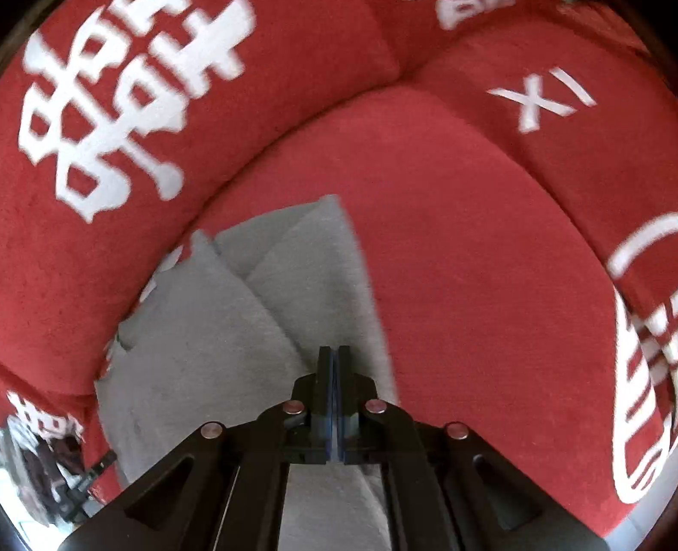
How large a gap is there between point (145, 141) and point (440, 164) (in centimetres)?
21.1

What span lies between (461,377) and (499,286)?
0.05m

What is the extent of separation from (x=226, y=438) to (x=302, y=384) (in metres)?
0.04

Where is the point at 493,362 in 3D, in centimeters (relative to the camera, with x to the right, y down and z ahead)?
(8.1, 4.5, 11.7)

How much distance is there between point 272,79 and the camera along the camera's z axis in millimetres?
157

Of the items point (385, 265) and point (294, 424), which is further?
point (385, 265)

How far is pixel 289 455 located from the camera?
2.46 inches

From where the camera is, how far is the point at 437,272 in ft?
0.47

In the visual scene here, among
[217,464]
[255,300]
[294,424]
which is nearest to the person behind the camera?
[217,464]

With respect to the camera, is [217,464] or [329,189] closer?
[217,464]

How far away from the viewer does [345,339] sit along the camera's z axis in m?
0.13

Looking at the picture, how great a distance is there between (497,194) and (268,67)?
18.5cm

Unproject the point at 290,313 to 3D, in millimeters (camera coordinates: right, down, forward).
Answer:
(-27, 22, 147)

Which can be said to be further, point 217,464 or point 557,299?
point 557,299

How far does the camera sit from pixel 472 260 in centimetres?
13.8

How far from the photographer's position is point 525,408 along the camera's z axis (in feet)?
0.33

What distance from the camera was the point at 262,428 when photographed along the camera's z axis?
0.07m

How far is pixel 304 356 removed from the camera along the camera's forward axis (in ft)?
0.45

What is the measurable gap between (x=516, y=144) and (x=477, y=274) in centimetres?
11.2

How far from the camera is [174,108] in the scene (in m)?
0.13

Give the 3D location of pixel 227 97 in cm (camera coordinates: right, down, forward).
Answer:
(-8.0, -13.2, 15.0)

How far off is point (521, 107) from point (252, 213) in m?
0.24

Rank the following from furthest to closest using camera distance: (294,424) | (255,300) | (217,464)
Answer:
(255,300)
(294,424)
(217,464)
